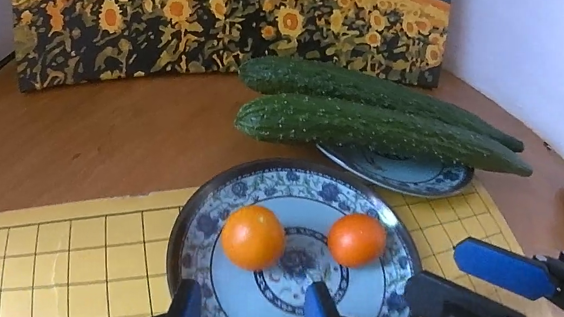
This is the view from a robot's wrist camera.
What width must the gripper clear to close on the orange at (253,236)?
a. 0.032 m
b. 0.052 m
=> a
Is the blue-patterned plate at (433,178) nearer to the camera than the yellow grid board, or the other way round?
a. the yellow grid board
b. the blue-patterned plate
=> a
Compute the depth of the orange at (253,236) in camera coordinates.
a. 0.101 m
b. 0.161 m
c. 0.414 m
d. 0.258 m
=> b
